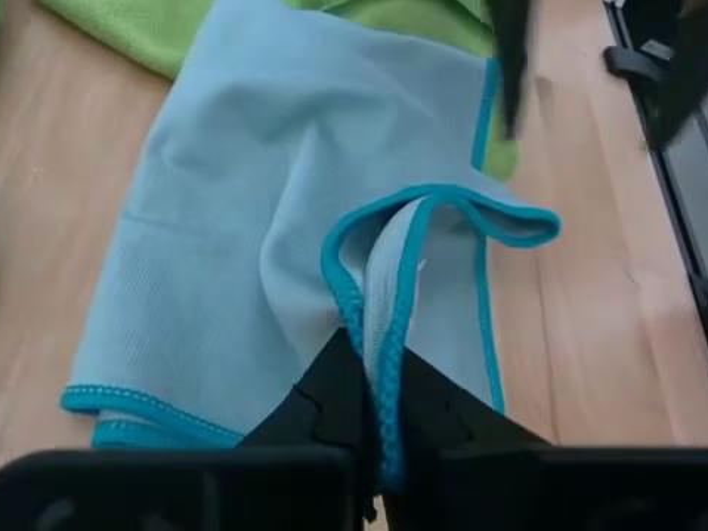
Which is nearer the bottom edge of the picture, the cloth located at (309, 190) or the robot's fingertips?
the robot's fingertips

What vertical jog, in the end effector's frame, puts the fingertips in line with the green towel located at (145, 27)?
up 3.3 inches

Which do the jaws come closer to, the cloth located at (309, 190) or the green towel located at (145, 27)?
the cloth

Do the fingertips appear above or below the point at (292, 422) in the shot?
above

